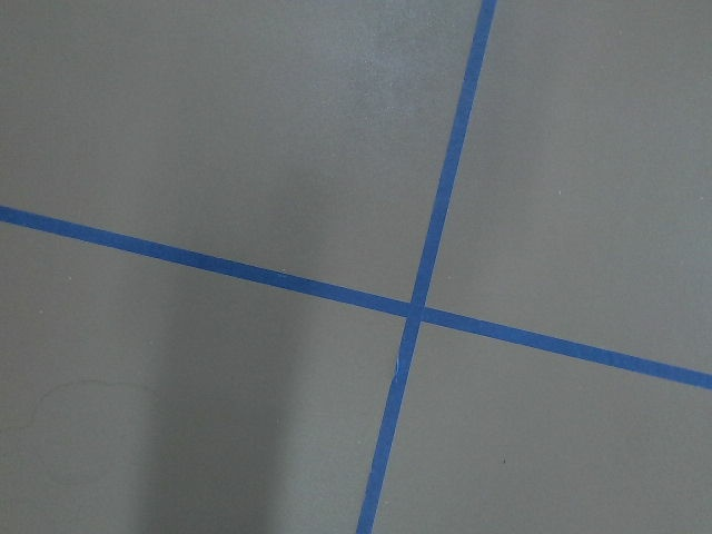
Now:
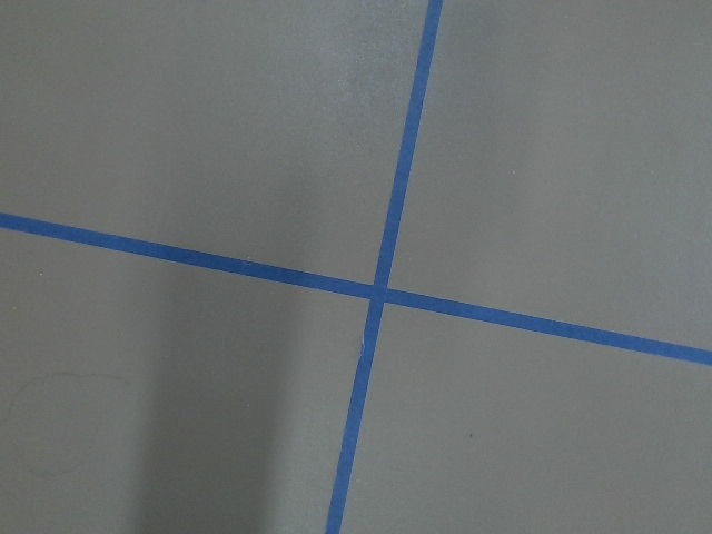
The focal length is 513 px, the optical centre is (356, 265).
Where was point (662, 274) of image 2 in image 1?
[708, 303]
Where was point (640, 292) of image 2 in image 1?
[684, 321]
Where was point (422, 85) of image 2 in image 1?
[468, 97]
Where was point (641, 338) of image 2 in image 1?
[683, 369]
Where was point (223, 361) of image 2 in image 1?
[253, 374]
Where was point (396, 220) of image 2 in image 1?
[436, 237]
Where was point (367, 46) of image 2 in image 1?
[414, 54]
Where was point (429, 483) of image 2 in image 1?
[460, 508]
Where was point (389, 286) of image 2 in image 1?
[427, 305]
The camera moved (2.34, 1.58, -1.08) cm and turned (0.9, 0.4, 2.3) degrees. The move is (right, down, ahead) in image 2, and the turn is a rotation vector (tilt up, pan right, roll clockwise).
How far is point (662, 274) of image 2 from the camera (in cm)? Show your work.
Same point in image 1: (708, 303)
Lens distortion: small
With the camera's turn undone = (708, 303) rotated by (-0.9, -0.4, -2.3) degrees = (705, 297)
Parallax in x = 705 - 662 = 43 px
Pixels from centre = 705 - 356 = 349 px
Depth = (focal length * move right - pixels from centre * move ahead) / parallax = (513 * 2.34 - 349 * (-1.08)) / 43 = (1200.42 - (-376.92)) / 43 = 1577.34 / 43 = 36.7 cm
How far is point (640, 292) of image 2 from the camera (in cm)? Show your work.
Same point in image 1: (684, 321)
Lens distortion: small
With the camera's turn undone = (684, 321) rotated by (-0.9, -0.4, -2.3) degrees = (682, 316)
Parallax in x = 682 - 640 = 42 px
Pixels from centre = 682 - 356 = 326 px
Depth = (focal length * move right - pixels from centre * move ahead) / parallax = (513 * 2.34 - 326 * (-1.08)) / 42 = (1200.42 - (-352.08)) / 42 = 1552.5 / 42 = 37.0 cm
